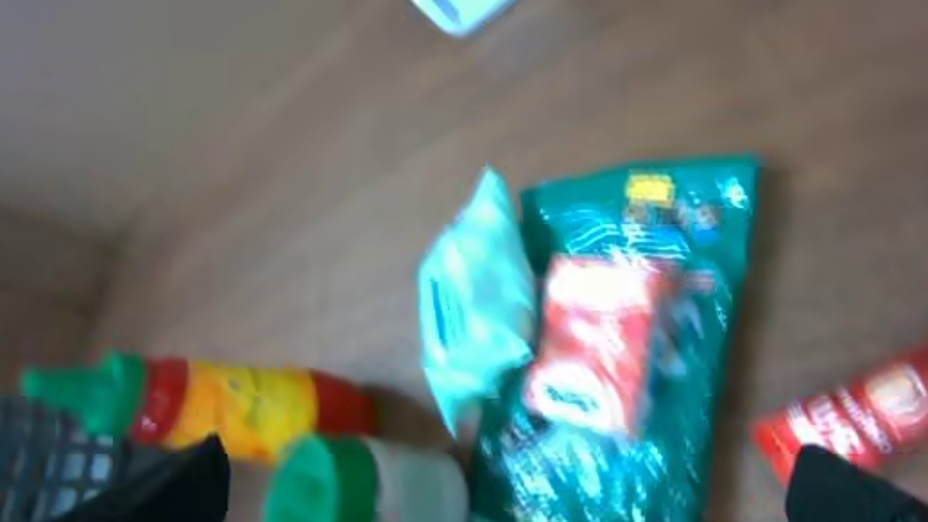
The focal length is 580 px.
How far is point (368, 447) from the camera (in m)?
0.273
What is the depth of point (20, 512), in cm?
47.0
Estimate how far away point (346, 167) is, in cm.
51.3
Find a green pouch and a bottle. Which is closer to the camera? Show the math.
Green pouch: pixel (588, 499), depth ≈ 24.3 cm
Bottle: pixel (162, 402), depth ≈ 28.4 cm
Compare the depths: 24.3 < 28.4
Answer: green pouch
